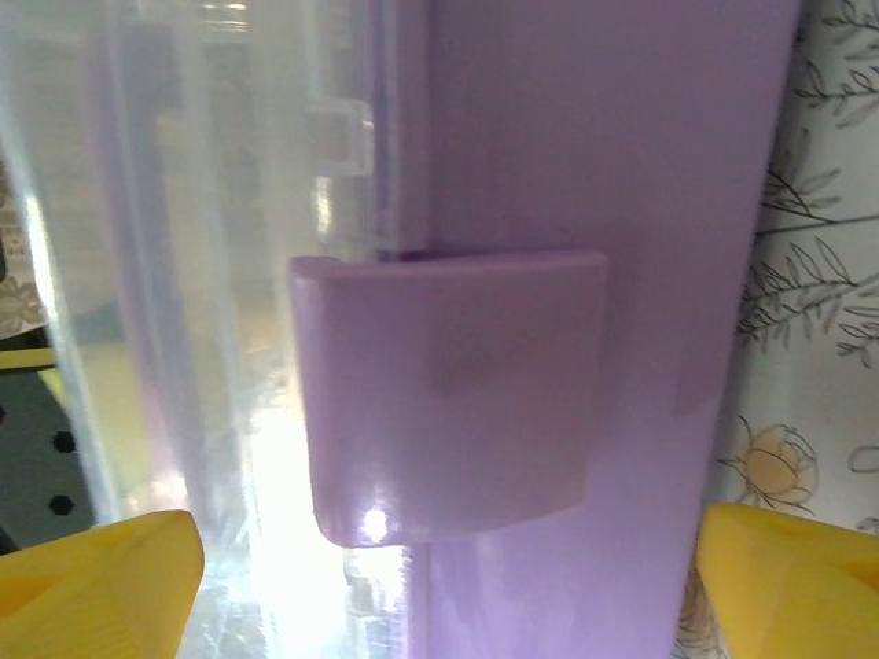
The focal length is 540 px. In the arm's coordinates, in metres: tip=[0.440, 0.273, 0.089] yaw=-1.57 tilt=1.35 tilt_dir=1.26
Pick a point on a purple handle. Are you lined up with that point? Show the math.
Purple handle: at (499, 374)
Where the gripper would land if lowered straight down: (793, 483)
Error right in the picture ≈ 0.008 m, ignoring height (the point only appears left of the landing spot because of the viewpoint)
Error up in the picture ≈ 0.029 m
Picture right, in the arm's axes = (cos(yaw), sin(yaw)) = (cos(-1.57), sin(-1.57)) = (0.001, -1.000)
Picture up, in the arm's axes = (-sin(yaw), cos(yaw)) = (1.000, 0.001)
Move = error right * picture right + error up * picture up = 0.008 * (0.001, -1.000) + 0.029 * (1.000, 0.001) = (0.029, -0.008) m
Goal = tip + move = (0.440, 0.273) + (0.029, -0.008) = (0.469, 0.265) m
Length of the move = sqrt(0.029^2 + (-0.008)^2) = 0.030 m
Lined up (within 0.02 m)? 0.030 >= 0.02, so no
